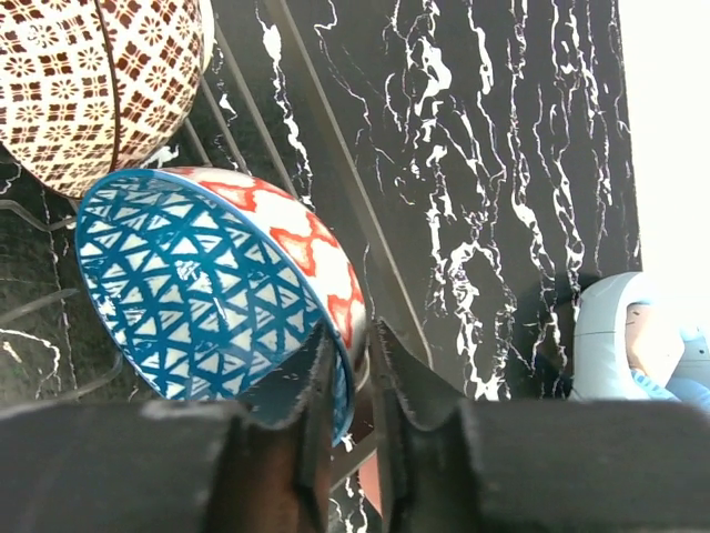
**Question:** Checking: how far is the spot at pixel 0,229 from my camera right now?
**Answer:** 20 cm

**Question:** How far away from the viewer does the spot at pixel 85,201 sit?
**Answer:** 15 cm

**Question:** Find which of the spot at pixel 233,355 and the spot at pixel 577,213 lies farther from the camera.
**Answer:** The spot at pixel 577,213

**Question:** does the spot at pixel 183,372 sit further than 40 cm away from the lens
**Answer:** No

**Question:** please estimate depth for the spot at pixel 48,258
**Answer:** 20 cm

**Question:** distance camera the spot at pixel 546,327
**Answer:** 38 cm

**Question:** Measure the spot at pixel 546,327 to the spot at pixel 183,372, straight line.
**Answer:** 31 cm

